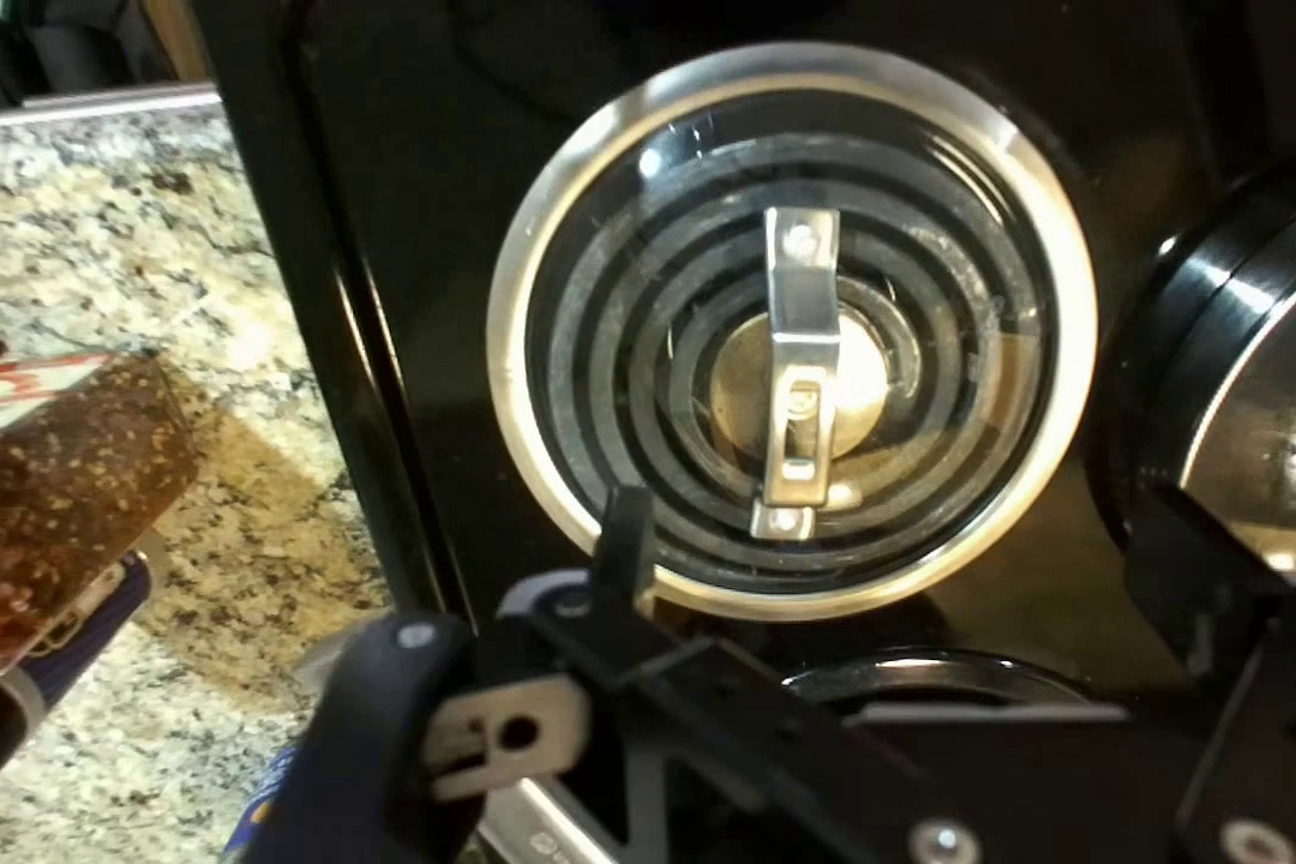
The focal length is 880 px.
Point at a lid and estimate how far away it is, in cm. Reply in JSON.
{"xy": [792, 325], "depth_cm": 24.2}
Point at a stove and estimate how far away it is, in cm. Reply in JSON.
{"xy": [750, 256], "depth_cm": 25.6}
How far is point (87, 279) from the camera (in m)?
0.312
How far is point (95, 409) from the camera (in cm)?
29.0
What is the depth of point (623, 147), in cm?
24.3
